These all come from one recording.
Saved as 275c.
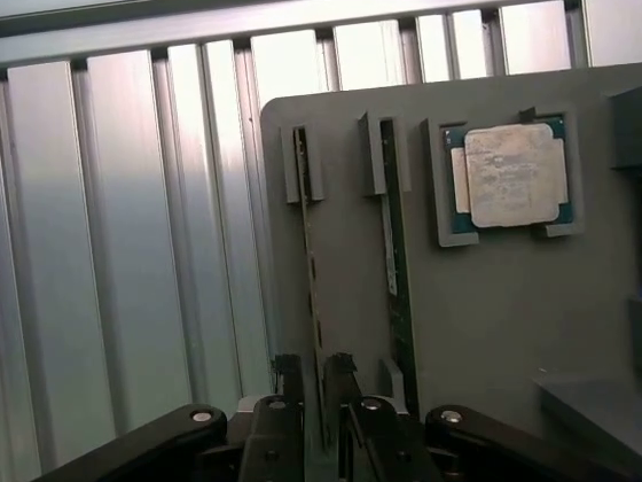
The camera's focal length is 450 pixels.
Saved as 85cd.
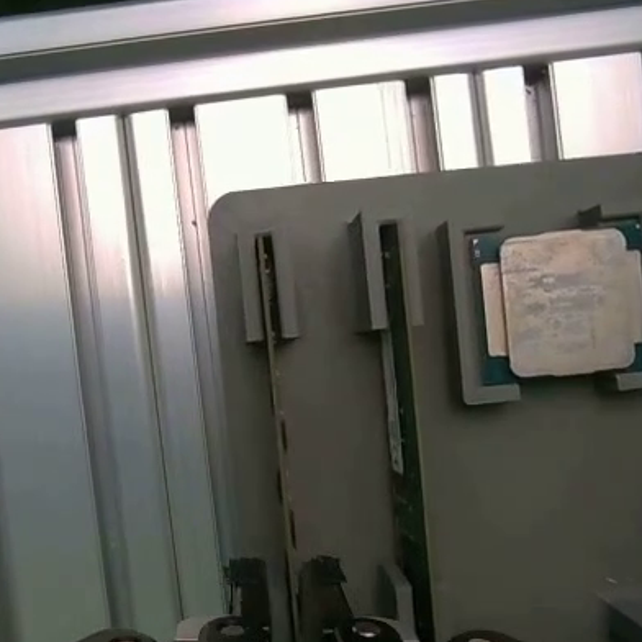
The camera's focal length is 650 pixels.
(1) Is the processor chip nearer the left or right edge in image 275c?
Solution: right
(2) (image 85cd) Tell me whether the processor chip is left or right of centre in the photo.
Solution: right
